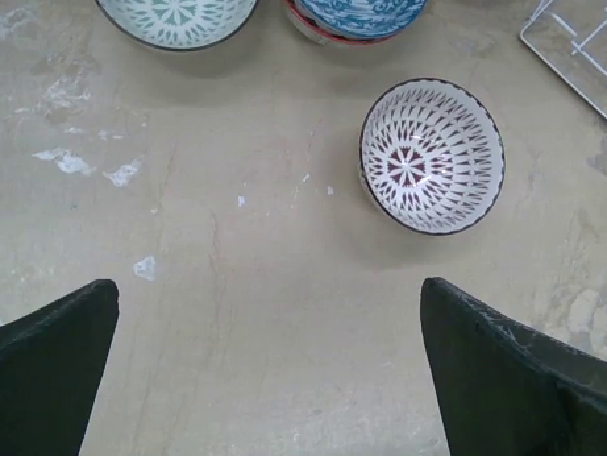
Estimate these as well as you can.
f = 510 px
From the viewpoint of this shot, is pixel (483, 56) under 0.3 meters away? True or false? False.
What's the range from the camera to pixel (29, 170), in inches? 13.8 inches or so.
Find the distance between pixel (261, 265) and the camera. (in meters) 0.388 meters from the camera.
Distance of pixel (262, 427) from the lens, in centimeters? Around 38.0 centimeters.
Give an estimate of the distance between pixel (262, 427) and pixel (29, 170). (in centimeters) That's roughly 24.8 centimeters.
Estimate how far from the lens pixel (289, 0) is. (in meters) Around 0.349 meters.
